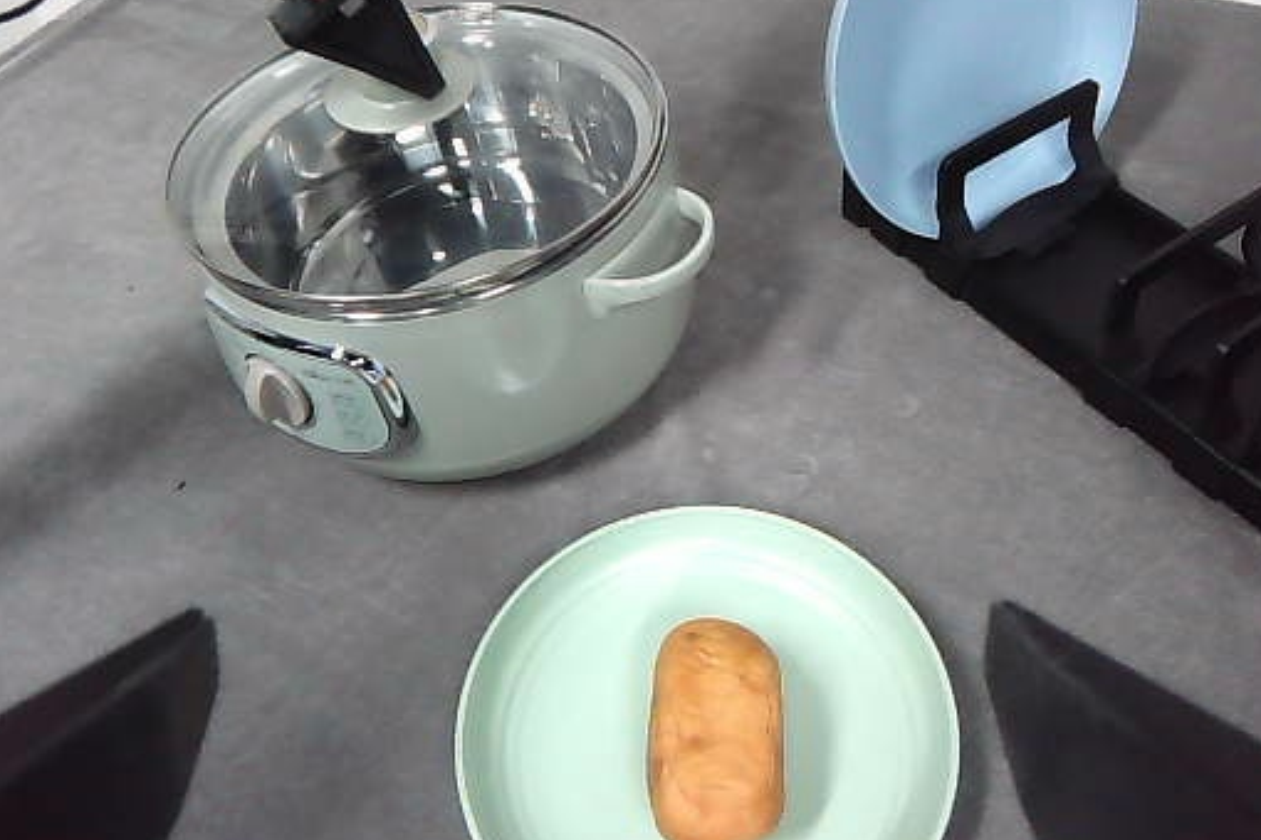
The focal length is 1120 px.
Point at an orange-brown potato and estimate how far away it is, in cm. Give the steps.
Position in the image: (715, 735)
Endpoints: (651, 736), (782, 736)
Size in the image = 782 − 651 = 131 px
True size ≈ 4.8 cm
Depth = focal length × true size / size in the image = 1120 × 4.8 / 131 = 41.0 cm
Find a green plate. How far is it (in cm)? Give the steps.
Position in the image: (550, 725)
Endpoints: (456, 738), (955, 738)
Size in the image = 955 − 456 = 499 px
True size ≈ 19.8 cm
Depth = focal length × true size / size in the image = 1120 × 19.8 / 499 = 44.4 cm
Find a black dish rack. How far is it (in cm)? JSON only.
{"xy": [1193, 391], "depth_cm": 53.1}
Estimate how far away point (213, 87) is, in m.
0.858
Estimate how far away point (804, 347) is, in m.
0.603
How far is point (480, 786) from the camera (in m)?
0.449
